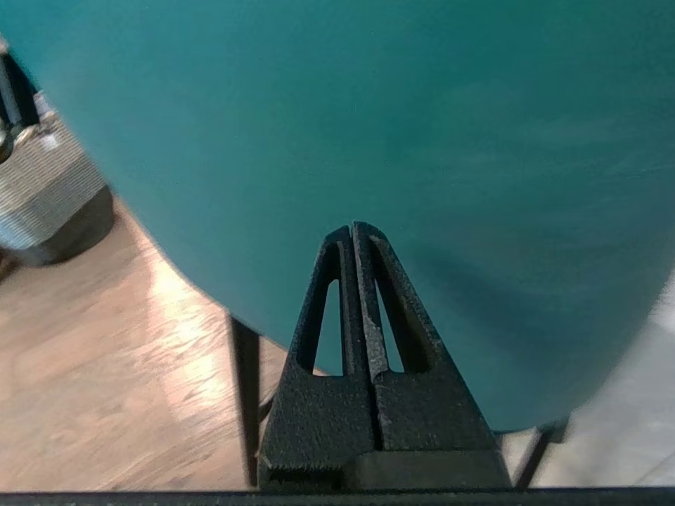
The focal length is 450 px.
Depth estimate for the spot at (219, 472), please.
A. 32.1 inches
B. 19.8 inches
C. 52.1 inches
A
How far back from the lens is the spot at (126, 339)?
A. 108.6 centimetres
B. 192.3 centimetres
A
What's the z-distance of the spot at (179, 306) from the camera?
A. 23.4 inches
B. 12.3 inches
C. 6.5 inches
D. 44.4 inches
D
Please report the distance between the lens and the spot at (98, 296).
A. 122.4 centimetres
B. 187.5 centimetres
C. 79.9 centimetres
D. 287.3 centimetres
A
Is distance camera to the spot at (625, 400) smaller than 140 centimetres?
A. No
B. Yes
B
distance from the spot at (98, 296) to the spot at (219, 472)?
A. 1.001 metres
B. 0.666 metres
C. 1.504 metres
B
